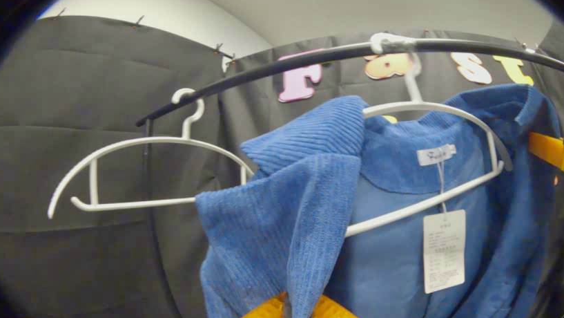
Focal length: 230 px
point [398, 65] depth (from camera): 88.7 cm
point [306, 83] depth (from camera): 108.7 cm
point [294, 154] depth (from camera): 14.0 cm
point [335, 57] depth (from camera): 22.9 cm
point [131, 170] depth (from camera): 79.2 cm
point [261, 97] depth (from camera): 117.9 cm
